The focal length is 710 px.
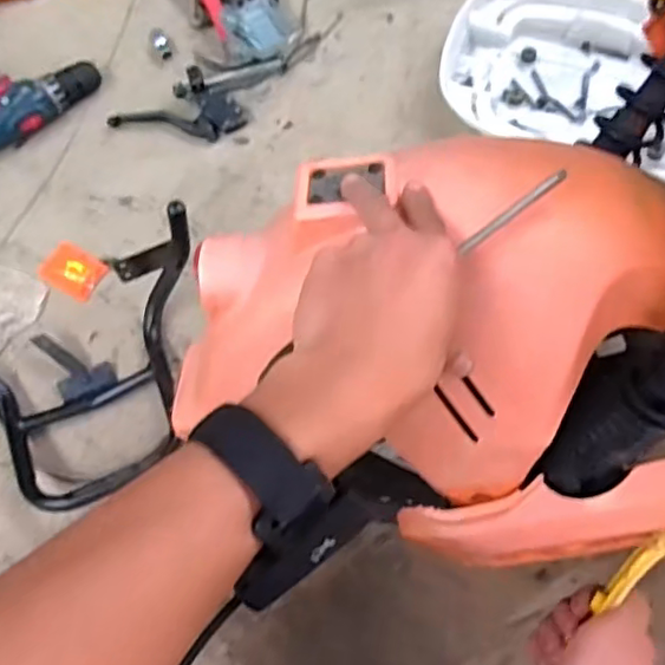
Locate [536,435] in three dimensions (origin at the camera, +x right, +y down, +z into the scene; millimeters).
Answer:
(128, 65, 436)

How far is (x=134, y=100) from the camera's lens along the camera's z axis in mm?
928

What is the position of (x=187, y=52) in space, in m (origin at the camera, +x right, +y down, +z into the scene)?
(-0.191, -0.368, 0.953)

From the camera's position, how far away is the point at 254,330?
0.47 meters

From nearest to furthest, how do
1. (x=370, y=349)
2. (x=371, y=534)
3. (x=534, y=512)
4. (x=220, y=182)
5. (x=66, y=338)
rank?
(x=370, y=349) → (x=534, y=512) → (x=371, y=534) → (x=66, y=338) → (x=220, y=182)

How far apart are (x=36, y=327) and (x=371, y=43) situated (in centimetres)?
56.2

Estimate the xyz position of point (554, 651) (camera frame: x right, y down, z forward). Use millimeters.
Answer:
(149, 214, 461)

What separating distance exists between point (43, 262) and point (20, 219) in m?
0.07

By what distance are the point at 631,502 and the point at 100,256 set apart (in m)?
0.65

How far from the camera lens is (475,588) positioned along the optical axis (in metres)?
0.71

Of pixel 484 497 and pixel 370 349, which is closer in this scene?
pixel 370 349

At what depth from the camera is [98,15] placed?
3.210ft

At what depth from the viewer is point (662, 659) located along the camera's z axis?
26.72 inches

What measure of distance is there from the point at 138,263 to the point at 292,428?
1.651 feet

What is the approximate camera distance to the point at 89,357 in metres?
0.80

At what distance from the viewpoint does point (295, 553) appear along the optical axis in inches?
12.65

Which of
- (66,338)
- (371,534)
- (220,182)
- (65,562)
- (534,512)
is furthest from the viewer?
(220,182)

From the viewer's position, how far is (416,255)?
1.112ft

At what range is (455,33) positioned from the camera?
90.6cm

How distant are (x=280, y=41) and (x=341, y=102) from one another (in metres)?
0.11

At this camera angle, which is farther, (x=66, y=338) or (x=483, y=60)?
(x=483, y=60)

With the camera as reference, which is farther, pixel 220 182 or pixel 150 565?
pixel 220 182

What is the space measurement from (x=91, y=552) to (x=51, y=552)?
0.02 m
